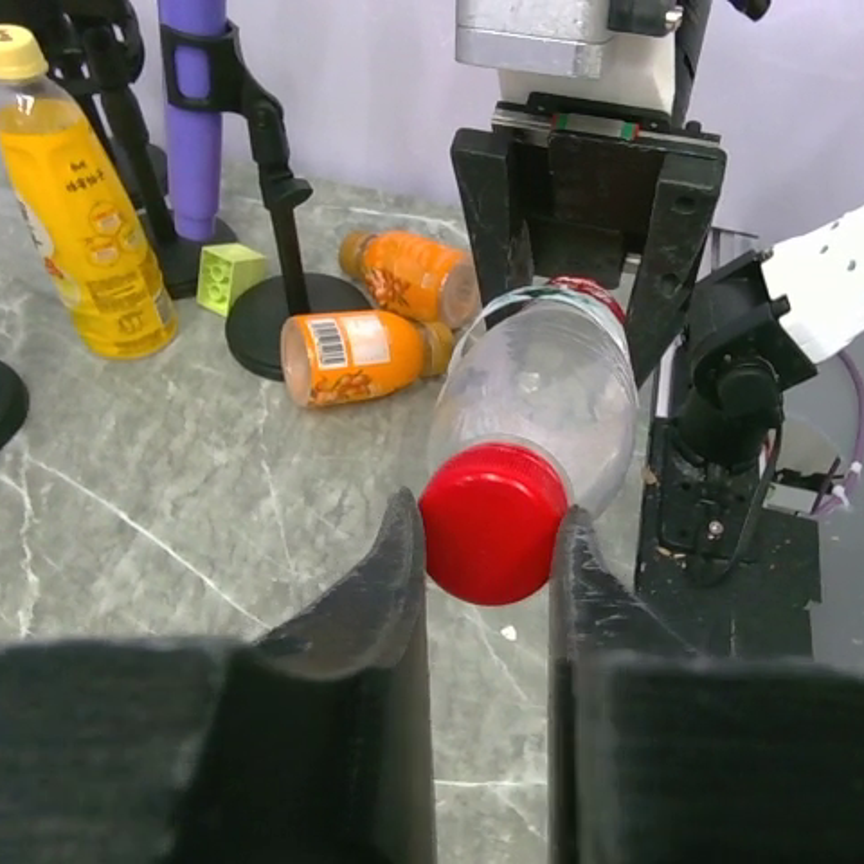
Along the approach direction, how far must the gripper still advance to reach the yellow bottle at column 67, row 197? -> around 29.9 cm
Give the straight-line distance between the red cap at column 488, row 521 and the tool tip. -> around 1.2 cm
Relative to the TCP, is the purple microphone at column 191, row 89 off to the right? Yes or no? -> no
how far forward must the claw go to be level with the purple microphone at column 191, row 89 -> around 32.4 cm
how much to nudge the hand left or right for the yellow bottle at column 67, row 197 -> 28.5 cm to the left
